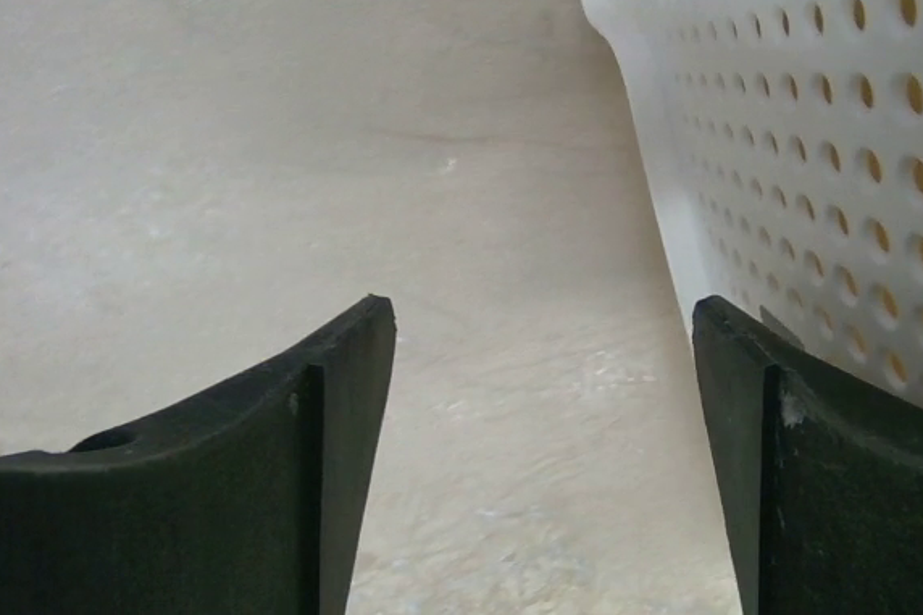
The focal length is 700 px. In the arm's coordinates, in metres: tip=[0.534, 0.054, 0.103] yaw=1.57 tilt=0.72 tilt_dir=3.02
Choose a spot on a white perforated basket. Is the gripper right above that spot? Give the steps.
White perforated basket: at (906, 16)
Spot straight below the gripper: (520, 238)
Error right in the image ≈ 0.043 m
Error up in the image ≈ 0.054 m
Image right, in the arm's axes = (cos(yaw), sin(yaw)) = (cos(1.57), sin(1.57)) = (0.001, 1.000)
Image up, in the arm's axes = (-sin(yaw), cos(yaw)) = (-1.000, 0.001)
Move = error right × image right + error up × image up = 0.043 × (0.001, 1.000) + 0.054 × (-1.000, 0.001) = (-0.054, 0.043) m
Target = tip + move = (0.534, 0.054) + (-0.054, 0.043) = (0.480, 0.097) m
Distance to move = √((-0.054)² + 0.043²) = 0.069 m
Lined up (within 0.02 m)? 0.069 ≥ 0.02, so no
